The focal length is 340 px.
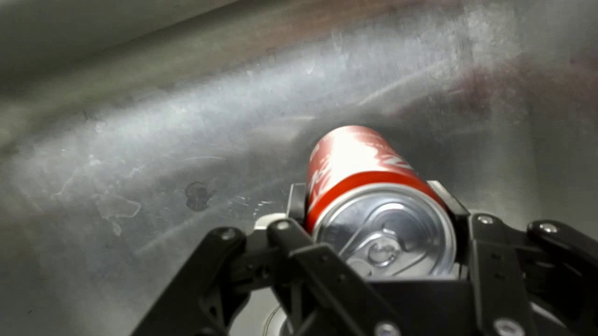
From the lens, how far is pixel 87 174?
245 mm

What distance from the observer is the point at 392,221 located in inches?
4.96

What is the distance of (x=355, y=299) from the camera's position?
0.261ft

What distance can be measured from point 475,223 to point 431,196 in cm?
1.8

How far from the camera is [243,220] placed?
0.25 metres

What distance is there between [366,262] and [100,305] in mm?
239

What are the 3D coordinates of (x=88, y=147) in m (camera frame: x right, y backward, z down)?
(-0.150, -0.240, -0.015)

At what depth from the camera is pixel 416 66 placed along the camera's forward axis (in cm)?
21.6

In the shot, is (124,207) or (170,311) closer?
(170,311)

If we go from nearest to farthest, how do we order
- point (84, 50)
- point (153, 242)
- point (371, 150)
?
1. point (371, 150)
2. point (84, 50)
3. point (153, 242)

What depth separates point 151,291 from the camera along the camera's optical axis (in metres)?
0.27

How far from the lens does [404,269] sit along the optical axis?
0.13 meters

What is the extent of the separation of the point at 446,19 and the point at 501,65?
0.144 feet

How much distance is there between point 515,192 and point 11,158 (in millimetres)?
346

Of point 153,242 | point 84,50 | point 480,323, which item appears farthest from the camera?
point 153,242

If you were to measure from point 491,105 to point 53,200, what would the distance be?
308 mm

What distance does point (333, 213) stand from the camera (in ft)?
0.41

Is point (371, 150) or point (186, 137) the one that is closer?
point (371, 150)

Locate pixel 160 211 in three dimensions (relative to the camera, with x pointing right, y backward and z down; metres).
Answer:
(-0.104, -0.252, 0.032)

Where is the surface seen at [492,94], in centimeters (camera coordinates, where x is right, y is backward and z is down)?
(12.1, -21.7, -4.7)

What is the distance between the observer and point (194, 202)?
249 millimetres

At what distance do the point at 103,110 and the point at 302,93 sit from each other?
136 millimetres
